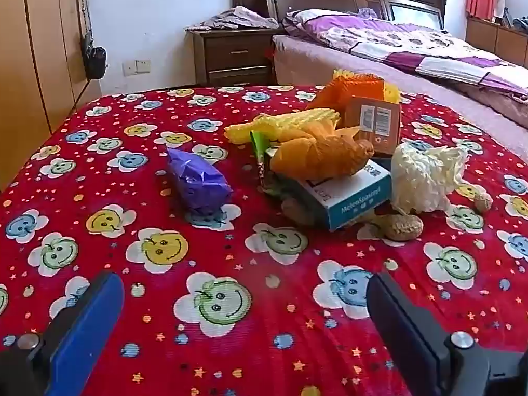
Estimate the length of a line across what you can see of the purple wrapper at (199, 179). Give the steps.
Real span: about 3.1 cm
Endpoints: (177, 191), (217, 170)
Span in pixels = sqrt((217 - 177)^2 + (191 - 170)^2) = 45 px
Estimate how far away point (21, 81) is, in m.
0.58
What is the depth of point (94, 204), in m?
0.22
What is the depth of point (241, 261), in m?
0.18
